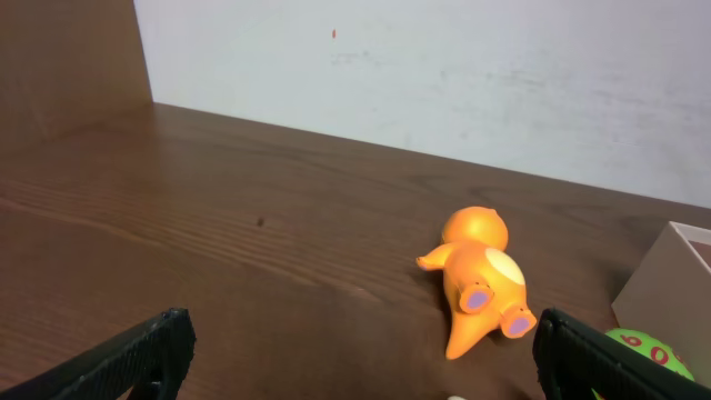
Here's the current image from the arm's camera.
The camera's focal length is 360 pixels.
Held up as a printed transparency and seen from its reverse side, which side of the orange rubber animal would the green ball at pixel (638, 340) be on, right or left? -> Left.
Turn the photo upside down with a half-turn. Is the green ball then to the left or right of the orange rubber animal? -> Left.
